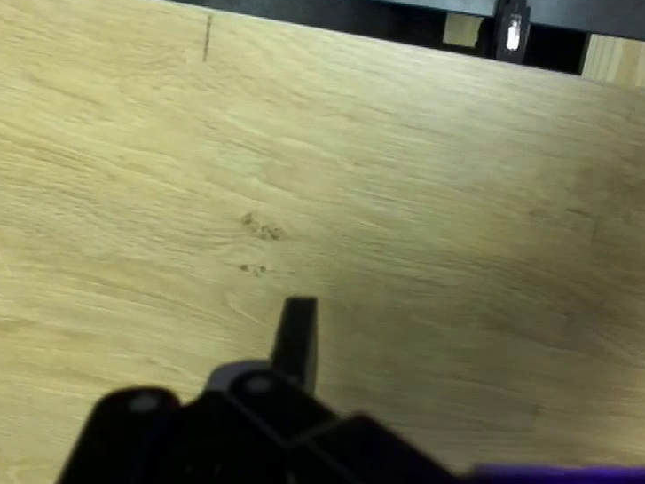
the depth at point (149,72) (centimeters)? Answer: 38.3 cm
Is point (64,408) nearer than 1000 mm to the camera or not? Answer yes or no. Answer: Yes
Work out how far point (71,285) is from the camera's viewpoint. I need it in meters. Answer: 0.426 m
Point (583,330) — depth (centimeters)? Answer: 37.6 cm
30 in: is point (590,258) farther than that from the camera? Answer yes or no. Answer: No
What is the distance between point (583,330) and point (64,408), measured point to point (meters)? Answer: 0.344 m
